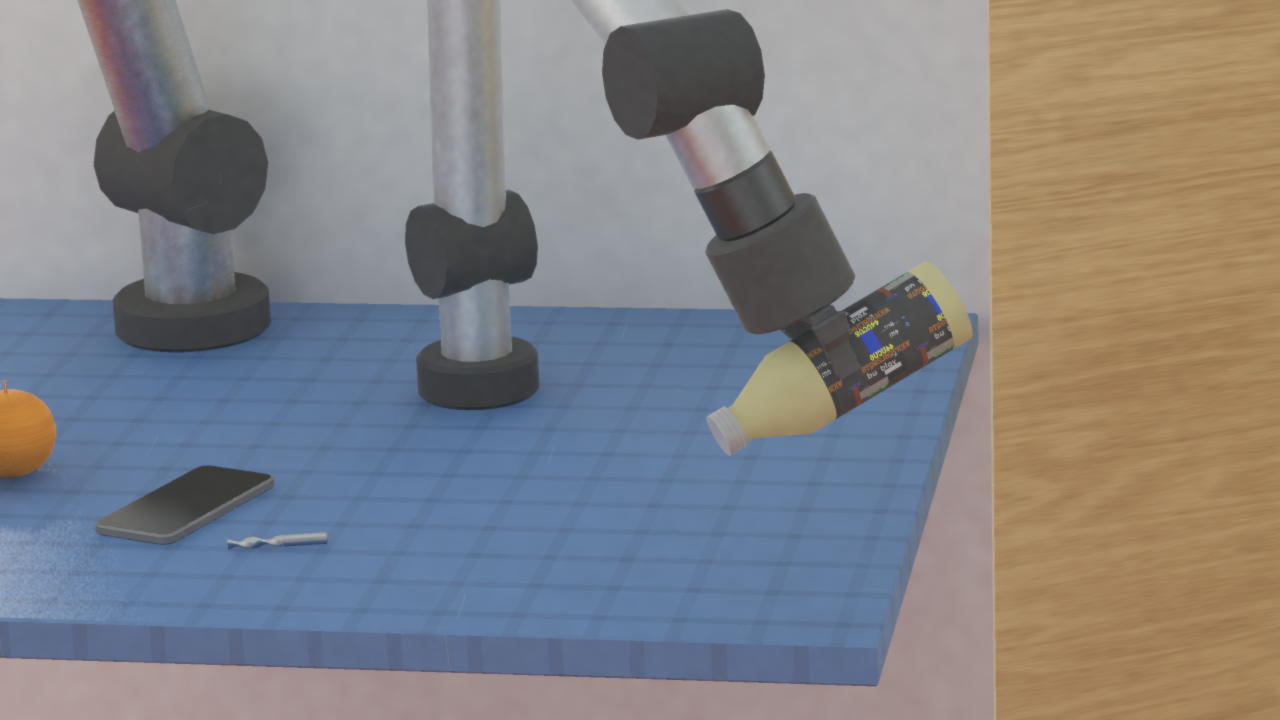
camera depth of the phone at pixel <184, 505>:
277 centimeters
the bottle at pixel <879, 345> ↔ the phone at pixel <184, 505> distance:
57 centimeters
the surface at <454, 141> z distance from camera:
293 centimeters
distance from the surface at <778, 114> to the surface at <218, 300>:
49 centimeters
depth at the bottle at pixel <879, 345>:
250 centimeters
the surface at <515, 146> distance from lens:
321 centimeters
